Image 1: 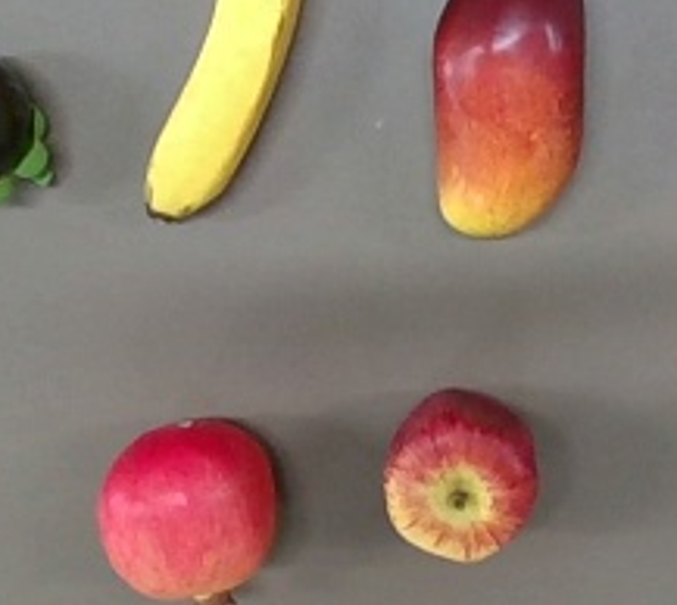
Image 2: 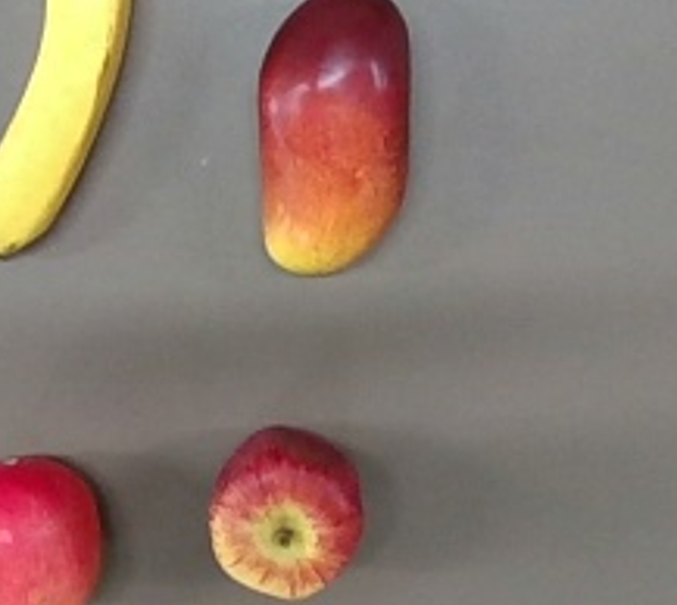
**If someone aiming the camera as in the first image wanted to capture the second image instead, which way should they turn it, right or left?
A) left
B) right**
B

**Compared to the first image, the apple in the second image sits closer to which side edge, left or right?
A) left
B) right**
A

